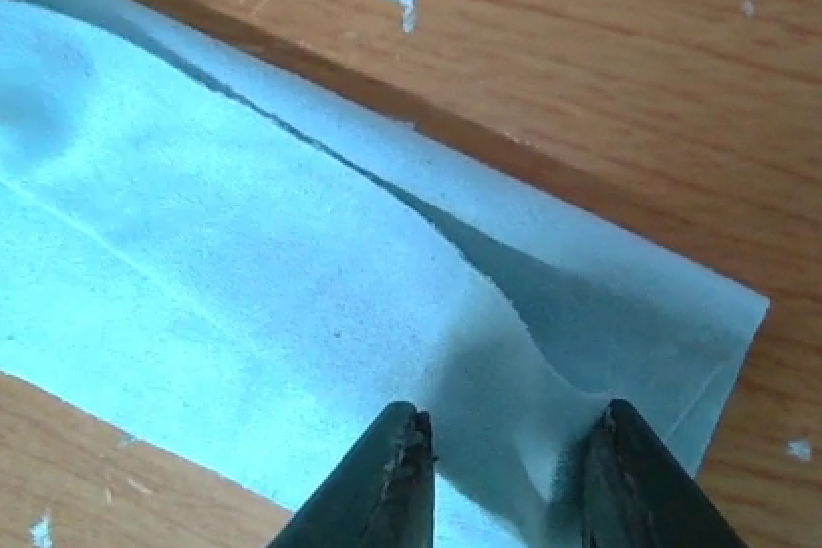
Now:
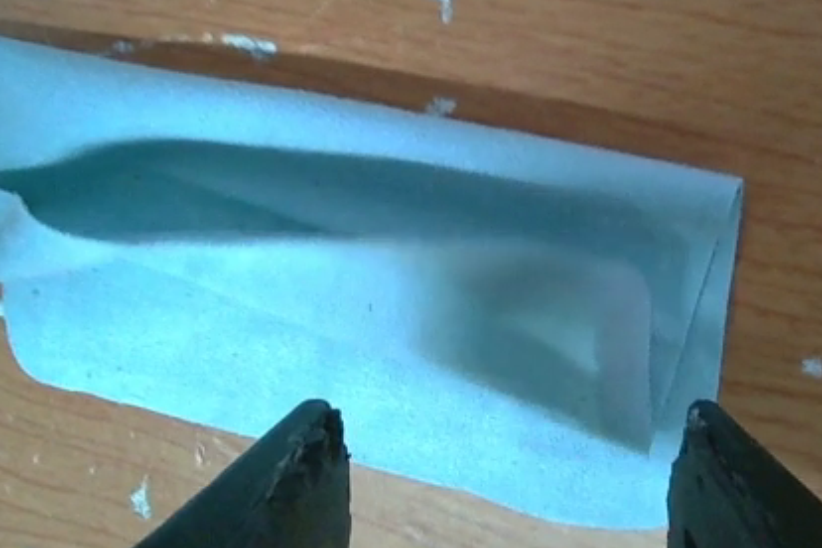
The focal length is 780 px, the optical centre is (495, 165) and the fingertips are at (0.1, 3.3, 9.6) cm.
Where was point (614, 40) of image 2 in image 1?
[601, 69]
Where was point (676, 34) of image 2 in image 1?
[673, 68]
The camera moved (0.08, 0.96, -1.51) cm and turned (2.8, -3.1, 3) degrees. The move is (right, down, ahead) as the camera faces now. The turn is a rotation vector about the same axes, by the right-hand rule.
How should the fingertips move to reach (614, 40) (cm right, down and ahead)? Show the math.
In image 1: (601, 69)
Lens distortion: small
Corrected for the turn = (601, 69) rotated by (-2.8, 3.1, -3) degrees = (639, 100)
Parallax in y = 100 - 40 = 60 px
Pixels from centre = 100 - 165 = -65 px
Depth = (focal length · move down - pixels from centre · move ahead) / parallax = (780 · 0.96 - (-65) · (-1.51)) / 60 = (748.8 - 98.15) / 60 = 650.65 / 60 = 10.8 cm
Right of the camera = (x - centre x) · depth / focal length = (614 - 495) · 10.8 / 780 = 1.6 cm
Down from the camera = (y - centre y) · depth / focal length = (40 - 165) · 10.8 / 780 = -1.7 cm
From the fingertips = (right, down, depth) - fingertips = (1.6, -1.7, 10.8) - (0.1, 3.3, 9.6) = (1.5, -5.0, 1.2) cm
Between the fingers? no
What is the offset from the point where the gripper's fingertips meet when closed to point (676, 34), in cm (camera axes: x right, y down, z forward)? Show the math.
In image 1: (673, 68)
Lens distortion: small
Corrected for the turn = (673, 68) rotated by (-2.8, 3.1, -3) degrees = (713, 95)
Parallax in y = 95 - 34 = 61 px
Pixels from centre = 95 - 165 = -70 px
Depth = (focal length · move down - pixels from centre · move ahead) / parallax = (780 · 0.96 - (-70) · (-1.51)) / 61 = (748.8 - 105.7) / 61 = 643.1 / 61 = 10.5 cm
Right of the camera = (x - centre x) · depth / focal length = (676 - 495) · 10.5 / 780 = 2.4 cm
Down from the camera = (y - centre y) · depth / focal length = (34 - 165) · 10.5 / 780 = -1.8 cm
From the fingertips = (right, down, depth) - fingertips = (2.4, -1.8, 10.5) - (0.1, 3.3, 9.6) = (2.3, -5.1, 0.9) cm
Between the fingers? no
